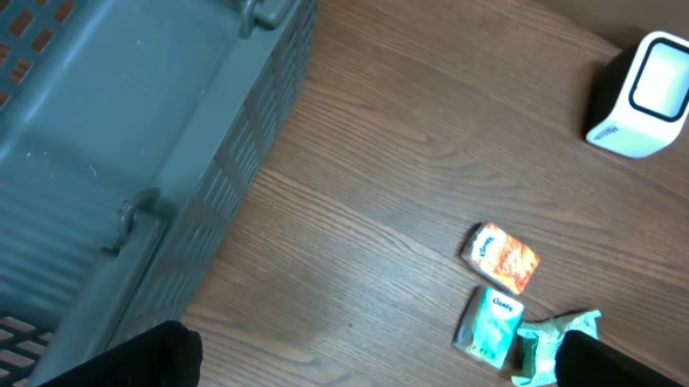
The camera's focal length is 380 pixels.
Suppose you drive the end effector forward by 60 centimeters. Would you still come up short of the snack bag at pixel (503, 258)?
no
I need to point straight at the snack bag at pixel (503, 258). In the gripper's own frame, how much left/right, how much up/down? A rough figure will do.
right 14 centimeters, down 16 centimeters
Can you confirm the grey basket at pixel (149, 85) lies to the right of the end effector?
no
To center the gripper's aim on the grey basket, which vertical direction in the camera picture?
up
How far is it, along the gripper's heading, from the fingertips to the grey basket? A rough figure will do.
~34 centimeters
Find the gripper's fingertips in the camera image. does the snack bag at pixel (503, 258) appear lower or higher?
higher
